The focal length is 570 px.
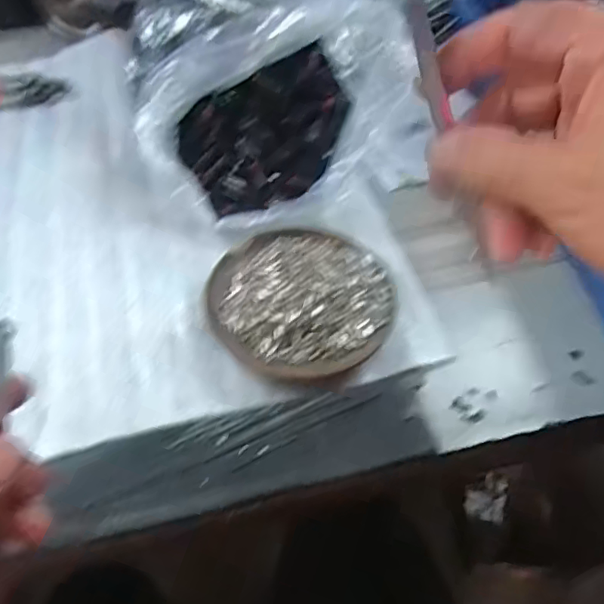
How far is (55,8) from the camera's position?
1.877 feet

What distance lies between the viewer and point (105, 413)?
316mm

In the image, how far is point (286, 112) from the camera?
43.6cm

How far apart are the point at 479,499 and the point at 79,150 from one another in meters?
0.79

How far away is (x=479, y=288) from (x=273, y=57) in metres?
0.23

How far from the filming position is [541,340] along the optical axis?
355mm

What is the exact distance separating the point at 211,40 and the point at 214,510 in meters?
0.31

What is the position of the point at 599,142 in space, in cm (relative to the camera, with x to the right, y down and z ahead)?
(8.7, -4.6, 16.5)

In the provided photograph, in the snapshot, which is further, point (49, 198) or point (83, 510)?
point (49, 198)

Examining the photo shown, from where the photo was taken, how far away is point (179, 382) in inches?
13.12

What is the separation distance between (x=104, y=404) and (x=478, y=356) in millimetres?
223

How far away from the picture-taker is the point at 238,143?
1.380ft

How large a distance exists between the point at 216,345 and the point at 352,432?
9.9 cm

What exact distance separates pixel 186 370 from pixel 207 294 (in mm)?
50

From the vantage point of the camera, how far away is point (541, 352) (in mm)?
350

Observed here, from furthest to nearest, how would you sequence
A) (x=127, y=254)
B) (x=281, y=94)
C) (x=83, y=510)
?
1. (x=281, y=94)
2. (x=127, y=254)
3. (x=83, y=510)

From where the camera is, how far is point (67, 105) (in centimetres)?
50.6

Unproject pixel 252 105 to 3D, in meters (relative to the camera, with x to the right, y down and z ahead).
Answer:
(-0.038, -0.150, 0.433)

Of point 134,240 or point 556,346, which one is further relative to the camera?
point 134,240

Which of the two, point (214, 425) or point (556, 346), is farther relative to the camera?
point (556, 346)

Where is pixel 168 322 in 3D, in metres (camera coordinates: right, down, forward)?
(-0.084, 0.013, 0.359)

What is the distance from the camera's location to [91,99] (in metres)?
0.51

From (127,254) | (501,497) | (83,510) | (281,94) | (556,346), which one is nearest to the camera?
(83,510)
